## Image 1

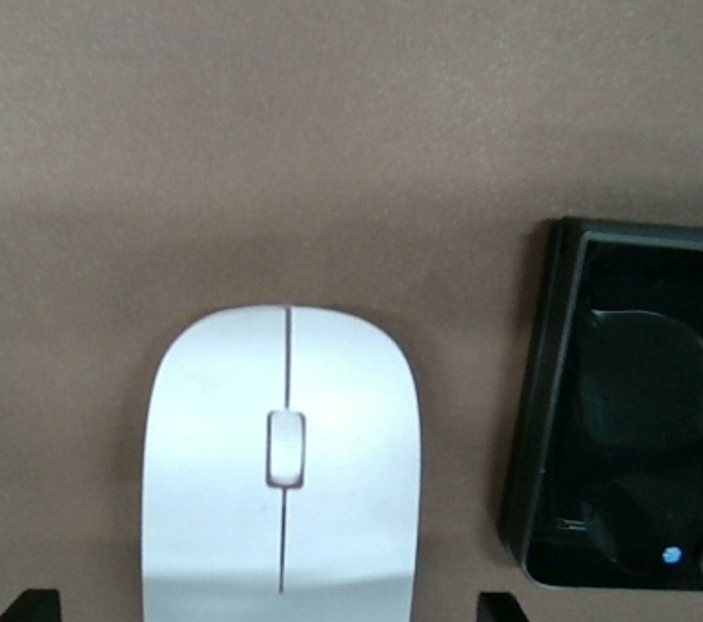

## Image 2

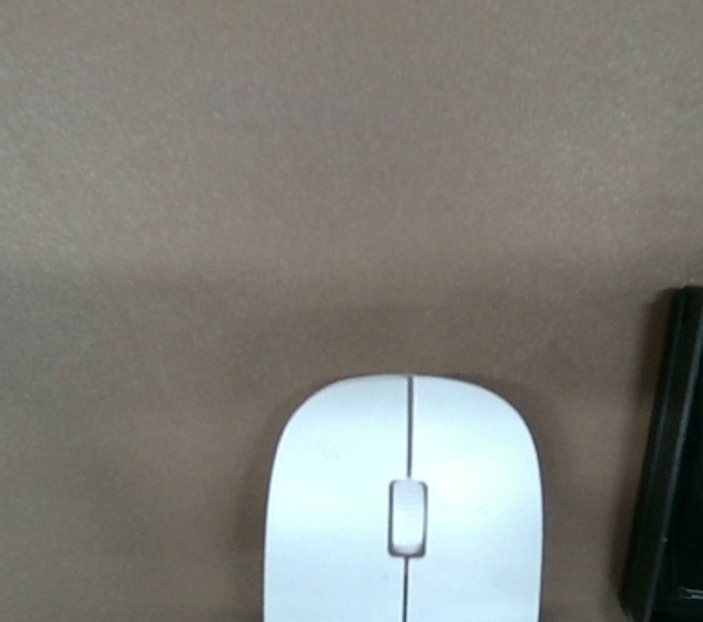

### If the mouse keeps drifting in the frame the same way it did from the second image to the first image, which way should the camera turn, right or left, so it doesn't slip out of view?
left

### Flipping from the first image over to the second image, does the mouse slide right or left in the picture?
right

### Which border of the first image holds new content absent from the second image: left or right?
right

